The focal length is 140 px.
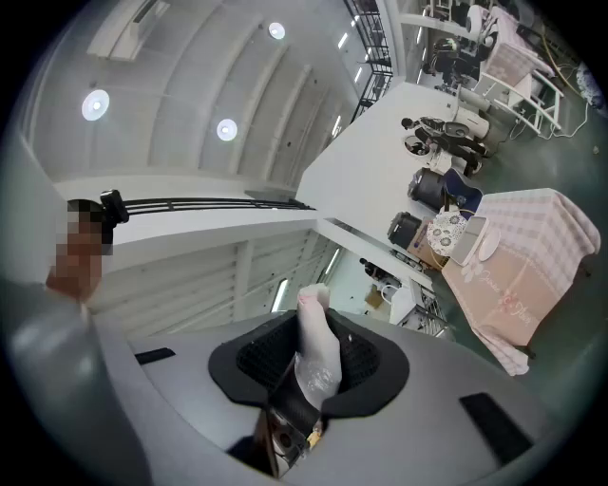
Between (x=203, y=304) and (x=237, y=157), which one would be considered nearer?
(x=203, y=304)

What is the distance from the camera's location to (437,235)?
1042mm

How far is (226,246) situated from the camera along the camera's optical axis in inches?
63.77

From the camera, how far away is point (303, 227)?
2.378m

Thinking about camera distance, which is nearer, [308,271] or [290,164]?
[308,271]

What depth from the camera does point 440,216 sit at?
3.316 ft

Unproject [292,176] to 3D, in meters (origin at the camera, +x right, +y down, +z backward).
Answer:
(-0.760, -3.064, -6.327)

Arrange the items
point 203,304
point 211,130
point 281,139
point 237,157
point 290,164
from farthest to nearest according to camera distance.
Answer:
point 290,164
point 281,139
point 237,157
point 211,130
point 203,304

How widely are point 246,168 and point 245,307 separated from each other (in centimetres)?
453.1

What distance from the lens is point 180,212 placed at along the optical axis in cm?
107.0

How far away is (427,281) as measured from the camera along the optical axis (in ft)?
5.778

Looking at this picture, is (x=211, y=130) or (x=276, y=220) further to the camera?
(x=211, y=130)

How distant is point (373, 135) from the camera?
2.562 meters

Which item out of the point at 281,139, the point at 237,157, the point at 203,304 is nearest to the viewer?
the point at 203,304

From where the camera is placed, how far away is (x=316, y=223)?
269.5 centimetres

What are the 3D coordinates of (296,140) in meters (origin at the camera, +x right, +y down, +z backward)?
(-0.500, -4.395, -5.432)

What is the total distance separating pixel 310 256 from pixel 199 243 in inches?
105.53

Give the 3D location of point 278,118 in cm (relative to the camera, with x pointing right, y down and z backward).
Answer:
(-111.6, -466.3, -437.2)

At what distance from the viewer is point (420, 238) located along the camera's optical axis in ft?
5.898

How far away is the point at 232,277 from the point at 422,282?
2816 mm

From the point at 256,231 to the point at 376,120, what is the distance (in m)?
3.470

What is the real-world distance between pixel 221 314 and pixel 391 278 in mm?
4093

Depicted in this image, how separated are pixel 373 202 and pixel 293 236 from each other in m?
1.823
